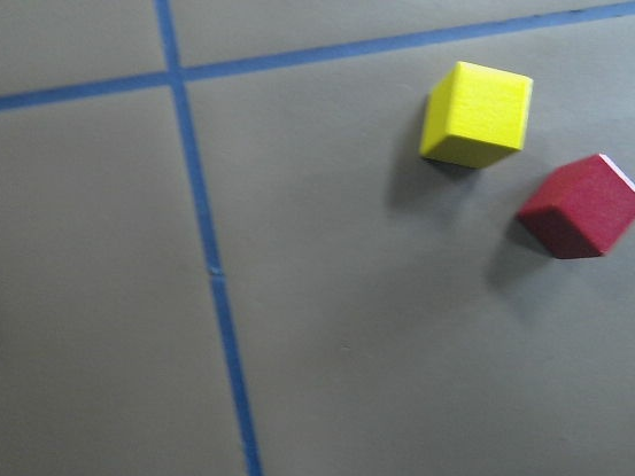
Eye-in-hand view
Input: Any idea how wide the yellow block seen at (479, 103) is? Answer in cm.
Output: 6.7
Input: For the log: distance between the yellow block seen at (479, 103) and the red block seen at (583, 207)? Answer in cm.
Output: 9.4
